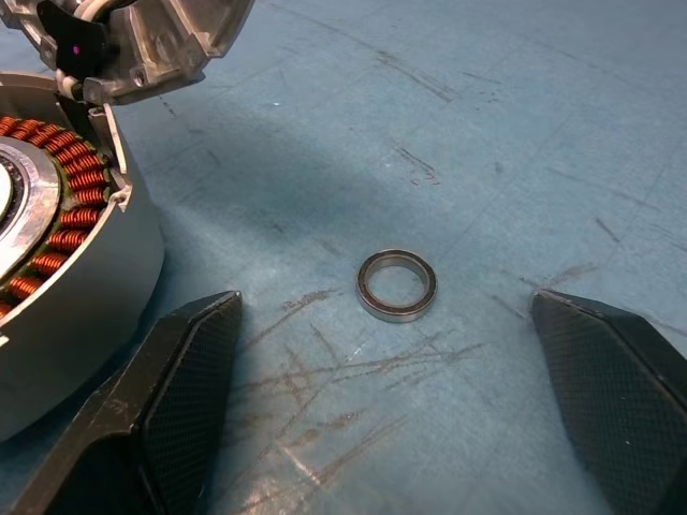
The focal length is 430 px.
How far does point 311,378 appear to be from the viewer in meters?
0.10

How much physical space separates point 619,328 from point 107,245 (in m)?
0.09

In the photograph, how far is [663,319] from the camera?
10.9cm

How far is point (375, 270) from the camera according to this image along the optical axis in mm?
114

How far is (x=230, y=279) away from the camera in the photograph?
0.11 m

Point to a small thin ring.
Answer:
(397,284)

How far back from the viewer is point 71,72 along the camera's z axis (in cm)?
10.1

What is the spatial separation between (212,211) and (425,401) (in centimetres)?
8.2

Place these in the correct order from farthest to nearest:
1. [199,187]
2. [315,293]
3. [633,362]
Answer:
[199,187] > [315,293] > [633,362]

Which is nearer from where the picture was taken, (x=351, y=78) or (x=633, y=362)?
(x=633, y=362)

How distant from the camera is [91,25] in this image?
9.3cm

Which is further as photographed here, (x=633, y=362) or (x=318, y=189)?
(x=318, y=189)

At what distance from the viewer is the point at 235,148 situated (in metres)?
0.15

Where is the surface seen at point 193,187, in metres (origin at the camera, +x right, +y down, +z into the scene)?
(-0.047, -0.023, 0.136)

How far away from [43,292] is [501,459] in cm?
9.2

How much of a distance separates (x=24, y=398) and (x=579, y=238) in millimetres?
141

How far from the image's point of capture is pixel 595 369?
2.95 inches

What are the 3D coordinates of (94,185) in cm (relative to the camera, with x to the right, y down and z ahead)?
(-5.7, -1.7, 9.6)
